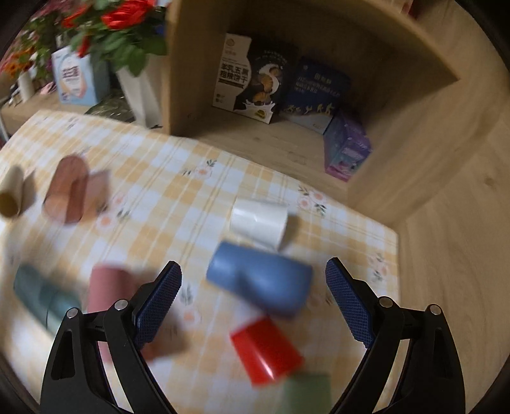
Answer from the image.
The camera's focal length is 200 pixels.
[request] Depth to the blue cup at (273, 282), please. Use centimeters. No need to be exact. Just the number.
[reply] 18
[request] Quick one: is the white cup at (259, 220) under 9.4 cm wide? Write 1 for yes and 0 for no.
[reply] 1
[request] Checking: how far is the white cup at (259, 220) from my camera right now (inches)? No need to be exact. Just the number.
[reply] 9
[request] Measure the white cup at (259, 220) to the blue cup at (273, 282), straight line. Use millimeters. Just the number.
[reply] 79
